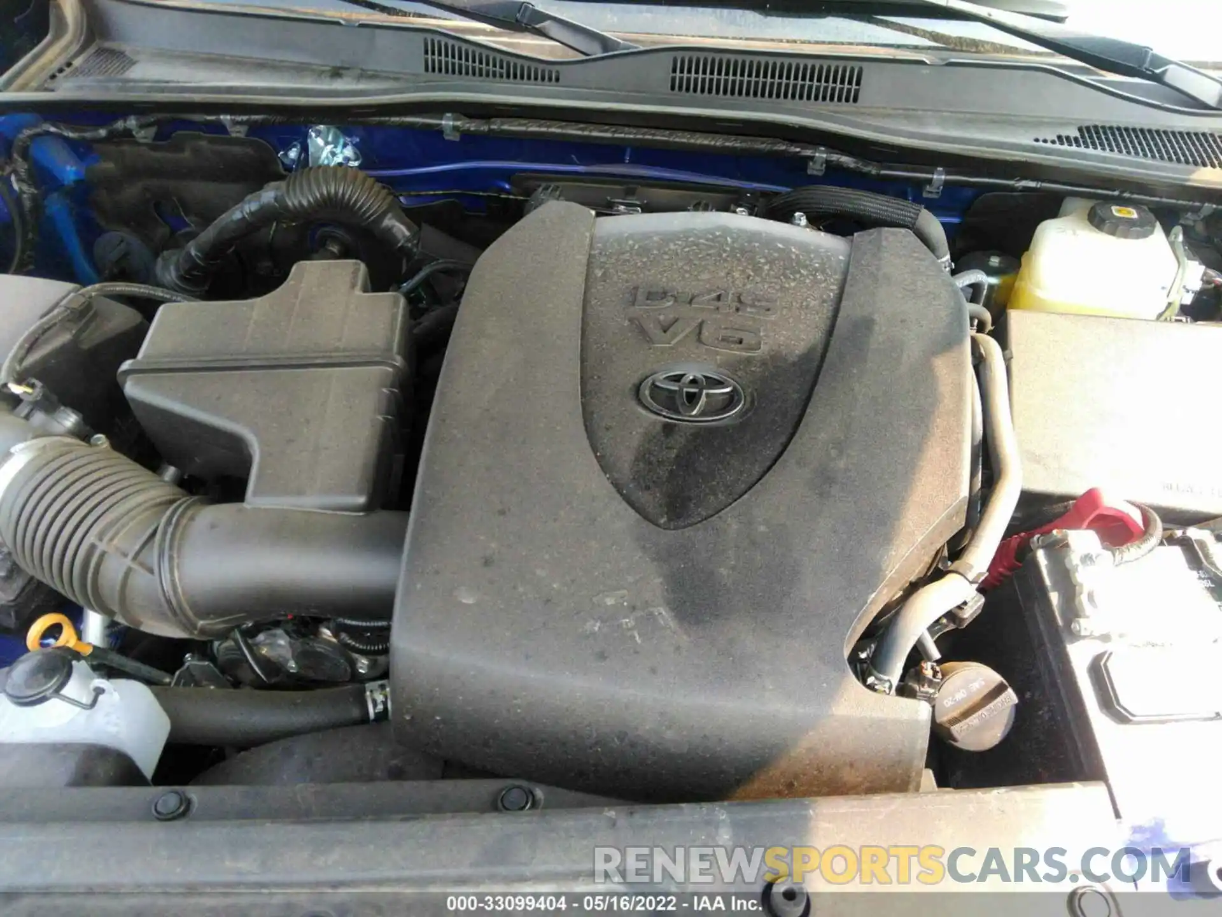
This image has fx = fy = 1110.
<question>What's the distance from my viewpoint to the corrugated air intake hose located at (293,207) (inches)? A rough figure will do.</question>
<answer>53 in</answer>
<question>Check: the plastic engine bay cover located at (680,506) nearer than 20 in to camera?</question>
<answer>Nope</answer>
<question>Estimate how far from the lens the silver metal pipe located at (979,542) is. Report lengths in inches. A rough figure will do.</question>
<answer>40 in</answer>
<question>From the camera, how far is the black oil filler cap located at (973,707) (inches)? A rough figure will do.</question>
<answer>39 in</answer>
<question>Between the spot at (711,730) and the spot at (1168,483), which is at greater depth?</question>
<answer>The spot at (1168,483)</answer>
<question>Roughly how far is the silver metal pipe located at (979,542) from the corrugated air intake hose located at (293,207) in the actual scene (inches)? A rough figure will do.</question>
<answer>34 in</answer>
